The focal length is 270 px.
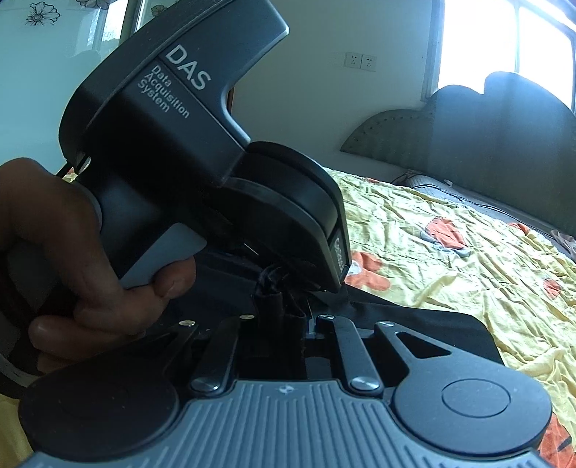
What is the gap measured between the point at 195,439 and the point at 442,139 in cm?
148.1

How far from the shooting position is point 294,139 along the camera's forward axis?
1.518 metres

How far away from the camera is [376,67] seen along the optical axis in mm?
1190

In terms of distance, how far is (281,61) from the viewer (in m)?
1.359

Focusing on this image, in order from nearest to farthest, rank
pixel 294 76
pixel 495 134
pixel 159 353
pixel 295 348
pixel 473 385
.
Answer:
pixel 473 385
pixel 159 353
pixel 295 348
pixel 495 134
pixel 294 76

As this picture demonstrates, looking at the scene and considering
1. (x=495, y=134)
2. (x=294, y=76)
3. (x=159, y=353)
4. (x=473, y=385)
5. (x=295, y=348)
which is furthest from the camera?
(x=294, y=76)

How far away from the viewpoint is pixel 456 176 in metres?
1.175

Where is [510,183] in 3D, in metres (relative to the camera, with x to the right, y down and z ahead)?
(1.178, -0.288, 1.040)

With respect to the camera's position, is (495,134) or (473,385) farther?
(495,134)

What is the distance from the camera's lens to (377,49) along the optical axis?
1146 mm

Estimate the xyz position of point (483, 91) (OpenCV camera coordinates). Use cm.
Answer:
(101.2, -76.0, 97.0)

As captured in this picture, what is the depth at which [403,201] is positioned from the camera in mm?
518

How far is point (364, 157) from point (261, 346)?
1430 mm

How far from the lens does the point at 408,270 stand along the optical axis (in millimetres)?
275

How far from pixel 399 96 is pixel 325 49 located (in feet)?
1.602

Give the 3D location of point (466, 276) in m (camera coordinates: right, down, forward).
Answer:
(0.223, 0.050, 0.279)

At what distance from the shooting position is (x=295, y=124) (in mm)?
1479

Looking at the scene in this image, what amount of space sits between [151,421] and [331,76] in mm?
1586

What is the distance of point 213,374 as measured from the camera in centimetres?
5.9

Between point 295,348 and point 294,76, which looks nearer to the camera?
point 295,348

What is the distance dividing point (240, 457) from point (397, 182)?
1.381 metres

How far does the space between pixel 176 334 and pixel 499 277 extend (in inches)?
15.59

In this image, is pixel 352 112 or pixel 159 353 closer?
pixel 159 353
